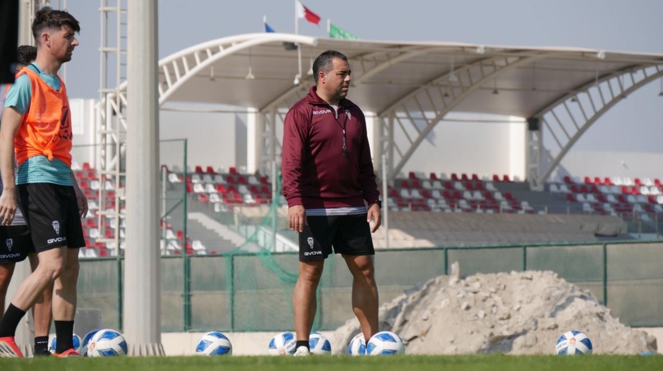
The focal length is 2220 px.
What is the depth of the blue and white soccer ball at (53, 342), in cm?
1660.9
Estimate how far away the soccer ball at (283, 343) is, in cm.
1701.6
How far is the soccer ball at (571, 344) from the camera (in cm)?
1742.2
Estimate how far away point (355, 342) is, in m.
15.734
